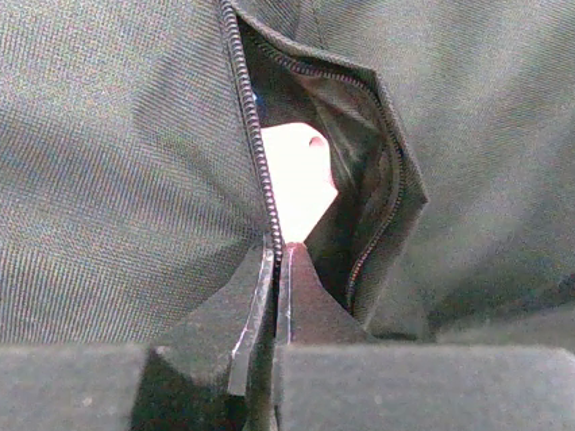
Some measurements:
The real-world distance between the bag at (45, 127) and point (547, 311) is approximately 17.3 centimeters.
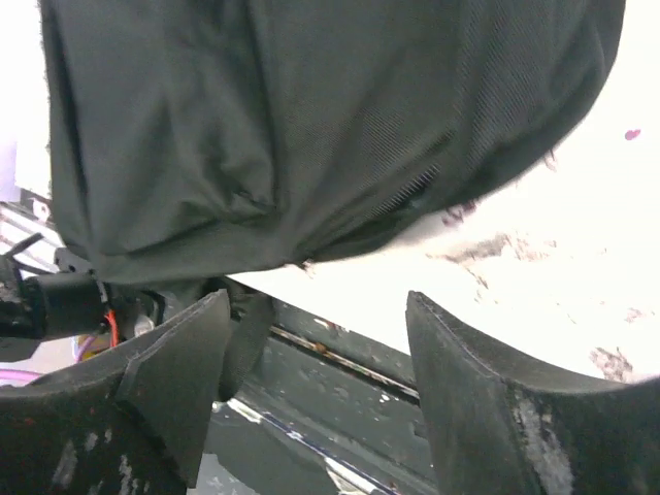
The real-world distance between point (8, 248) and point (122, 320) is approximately 29.9 centimeters.
